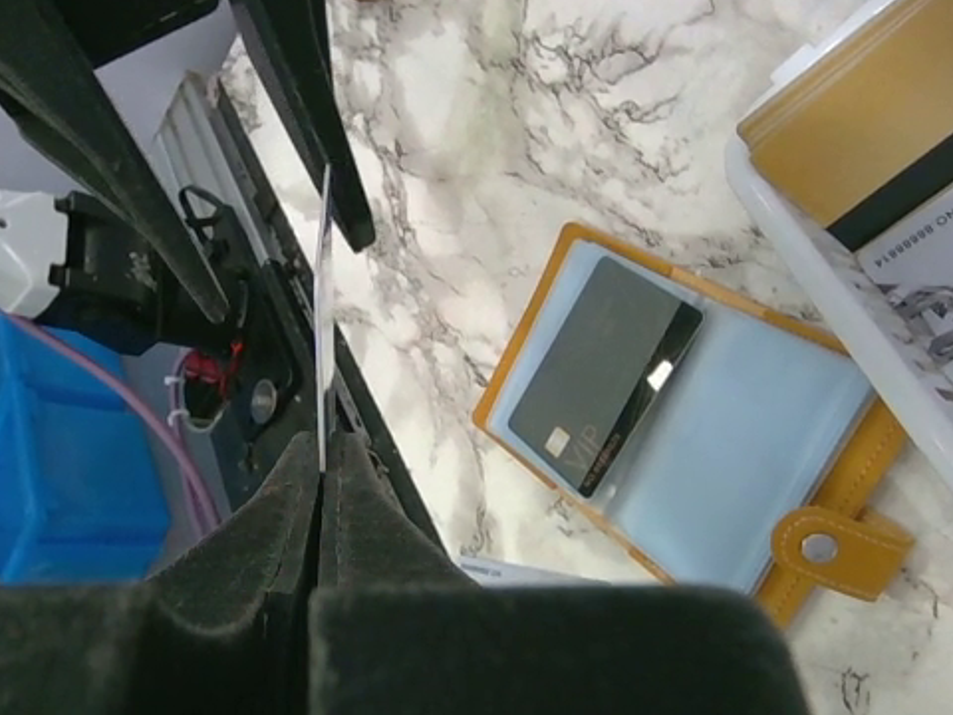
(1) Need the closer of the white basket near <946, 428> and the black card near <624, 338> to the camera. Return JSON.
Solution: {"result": "white basket"}
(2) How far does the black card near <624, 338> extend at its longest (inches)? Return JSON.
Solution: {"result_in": 3.3}
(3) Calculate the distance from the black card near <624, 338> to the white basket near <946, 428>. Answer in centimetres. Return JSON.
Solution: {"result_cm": 12.4}
